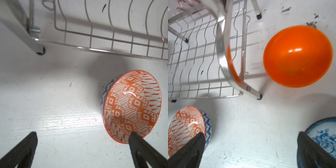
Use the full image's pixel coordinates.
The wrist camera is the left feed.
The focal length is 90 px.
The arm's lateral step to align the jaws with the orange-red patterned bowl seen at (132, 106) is 11 centimetres to the right.
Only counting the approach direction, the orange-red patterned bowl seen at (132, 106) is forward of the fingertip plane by 9 centimetres.
